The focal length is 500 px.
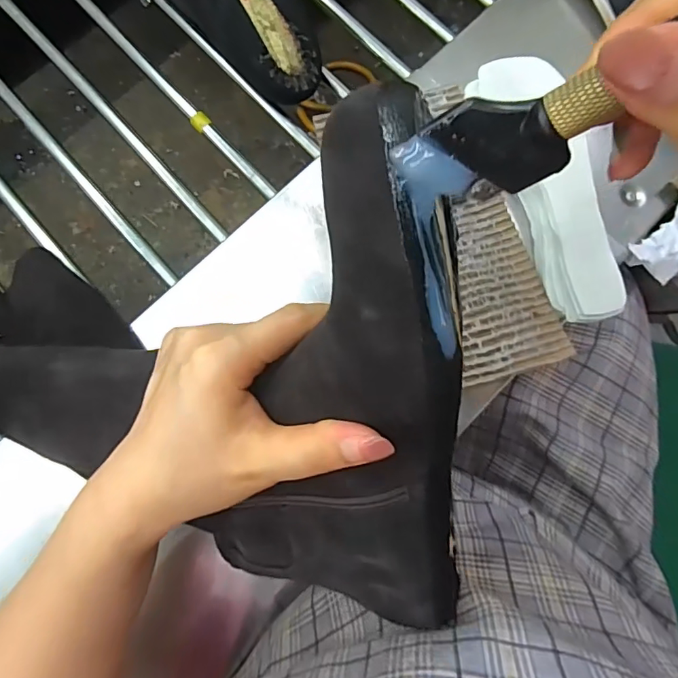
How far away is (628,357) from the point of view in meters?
0.48

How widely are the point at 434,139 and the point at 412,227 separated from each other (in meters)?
0.03

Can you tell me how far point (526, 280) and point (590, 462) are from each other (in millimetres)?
166

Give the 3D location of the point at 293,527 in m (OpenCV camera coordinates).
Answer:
(-0.024, 0.089, 0.264)

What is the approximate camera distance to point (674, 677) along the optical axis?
0.28 metres

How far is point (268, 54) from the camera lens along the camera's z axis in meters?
0.43

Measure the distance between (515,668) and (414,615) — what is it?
0.05 metres

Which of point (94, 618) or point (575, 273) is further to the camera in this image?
point (575, 273)

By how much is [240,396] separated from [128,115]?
60.5cm

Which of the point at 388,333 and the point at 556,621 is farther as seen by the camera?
the point at 556,621

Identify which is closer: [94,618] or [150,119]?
[94,618]

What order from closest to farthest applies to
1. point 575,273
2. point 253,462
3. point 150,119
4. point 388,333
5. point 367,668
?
1. point 388,333
2. point 253,462
3. point 367,668
4. point 575,273
5. point 150,119

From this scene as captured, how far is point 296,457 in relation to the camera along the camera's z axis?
0.679 ft

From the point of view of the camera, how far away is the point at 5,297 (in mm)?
433

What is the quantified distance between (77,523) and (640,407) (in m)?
0.47

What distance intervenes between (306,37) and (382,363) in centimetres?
40.2

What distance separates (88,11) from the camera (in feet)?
1.51

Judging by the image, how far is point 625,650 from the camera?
302 millimetres

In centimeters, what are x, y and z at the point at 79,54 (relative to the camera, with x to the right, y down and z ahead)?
(-37.1, -40.6, 62.4)

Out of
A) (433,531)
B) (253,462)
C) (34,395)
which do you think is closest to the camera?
(253,462)

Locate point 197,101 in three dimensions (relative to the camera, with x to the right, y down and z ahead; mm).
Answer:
(-203, -342, 650)

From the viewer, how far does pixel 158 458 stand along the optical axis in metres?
0.23

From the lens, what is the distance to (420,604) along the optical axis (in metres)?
0.25
